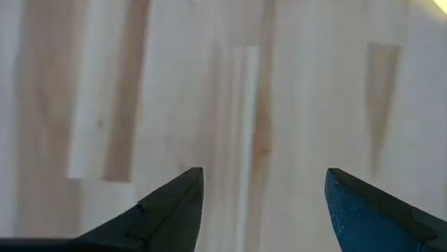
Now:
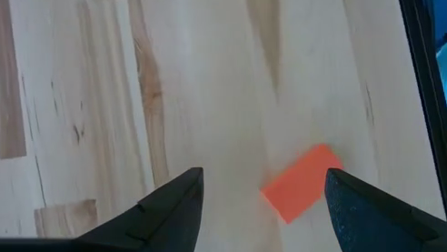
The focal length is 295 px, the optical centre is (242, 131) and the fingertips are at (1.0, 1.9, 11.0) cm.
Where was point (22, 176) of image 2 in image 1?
[121, 202]
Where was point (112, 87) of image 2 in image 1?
[225, 135]
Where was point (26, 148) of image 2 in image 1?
[132, 176]
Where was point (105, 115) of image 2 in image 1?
[212, 161]
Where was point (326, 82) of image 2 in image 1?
[418, 173]
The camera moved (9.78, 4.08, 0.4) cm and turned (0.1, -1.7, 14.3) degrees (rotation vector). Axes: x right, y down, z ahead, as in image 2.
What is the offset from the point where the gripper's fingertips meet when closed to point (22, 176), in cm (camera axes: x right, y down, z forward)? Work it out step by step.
Match in image 1: (121, 202)
Lens distortion: small
With the camera's turn undone = (121, 202) rotated by (-0.1, 1.7, -14.3) degrees = (152, 228)
Parallax in x = 152 − 22 = 130 px
Pixels from centre = 152 − 242 = -90 px
Depth = (focal length × move right − pixels from centre × move ahead) / parallax = (295 × 9.78 − (-90) × 0.4) / 130 = (2885.1 − (-36)) / 130 = 2921.1 / 130 = 22.5 cm
Right of the camera ≈ -17.0 cm
Down from the camera ≈ 3.5 cm
From the fingertips = (right, down, depth) − fingertips = (-17.0, 3.5, 22.5) − (1.0, 1.9, 11.0) = (-18.0, 1.6, 11.5) cm
Between the fingers? no
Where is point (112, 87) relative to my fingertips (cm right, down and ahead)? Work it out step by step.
Match in image 1: (225, 135)
Lens distortion: small
With the camera's turn undone = (225, 135) rotated by (-0.1, 1.7, -14.3) degrees = (235, 138)
Parallax in x = 235 − 112 = 123 px
Pixels from centre = 235 − 242 = -7 px
Depth = (focal length × move right − pixels from centre × move ahead) / parallax = (295 × 9.78 − (-7) × 0.4) / 123 = (2885.1 − (-2.8)) / 123 = 2887.9 / 123 = 23.5 cm
Right of the camera = (x − centre x) × depth / focal length = (112 − 242) × 23.5 / 295 = -10.4 cm
Down from the camera = (y − centre y) × depth / focal length = (87 − 131) × 23.5 / 295 = -3.5 cm
From the fingertips = (right, down, depth) − fingertips = (-10.4, -3.5, 23.5) − (1.0, 1.9, 11.0) = (-11.4, -5.4, 12.5) cm
Between the fingers? no
